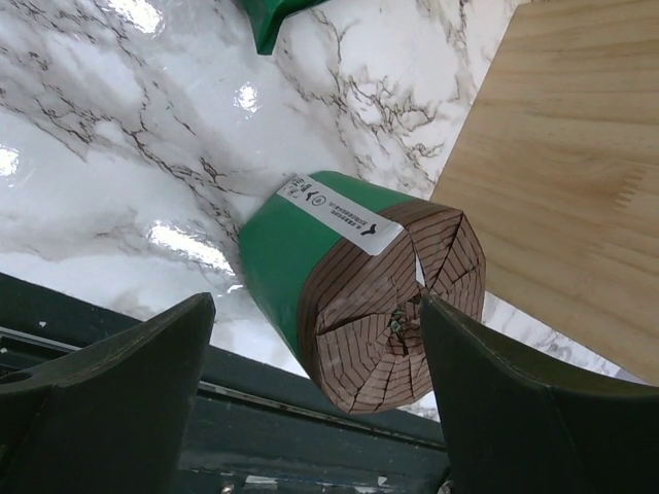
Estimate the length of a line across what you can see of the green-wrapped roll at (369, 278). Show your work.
Real size ≈ 10.4 cm
Endpoints: (286, 339), (461, 212)
Apparent size = √((461 − 286)² + (339 − 212)²) = 216 px
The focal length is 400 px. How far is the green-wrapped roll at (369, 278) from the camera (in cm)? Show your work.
Depth = focal length × real size / apparent size = 400 × 10.4 / 216 = 19.3 cm
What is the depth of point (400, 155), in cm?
29.6
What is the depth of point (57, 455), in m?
0.07
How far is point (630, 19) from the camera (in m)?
0.23
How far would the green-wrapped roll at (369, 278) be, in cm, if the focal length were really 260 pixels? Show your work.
Depth = focal length × real size / apparent size = 260 × 10.4 / 216 = 12.5 cm
